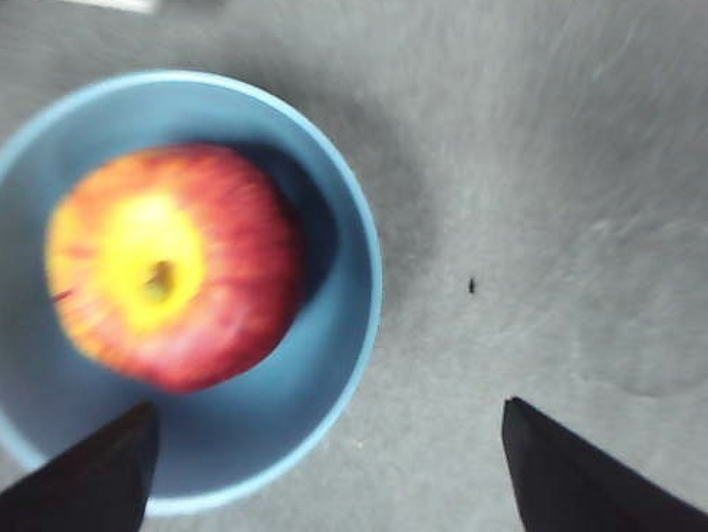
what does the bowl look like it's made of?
it looks like it's made of smooth plastic, though it could be something similar.
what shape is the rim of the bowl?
round, like a circle
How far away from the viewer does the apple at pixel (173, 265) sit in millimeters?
It's roughly 169 millimeters from the lens.
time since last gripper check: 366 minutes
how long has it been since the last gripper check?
it's been 366 minutes since the last gripper check.
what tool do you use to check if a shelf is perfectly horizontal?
a spirit level
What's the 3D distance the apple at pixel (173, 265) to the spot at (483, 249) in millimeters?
About 113 millimeters.
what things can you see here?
there's a red and yellow apple in a blue bowl on a grey surface, with two dark gripper fingers at the bottom edge.
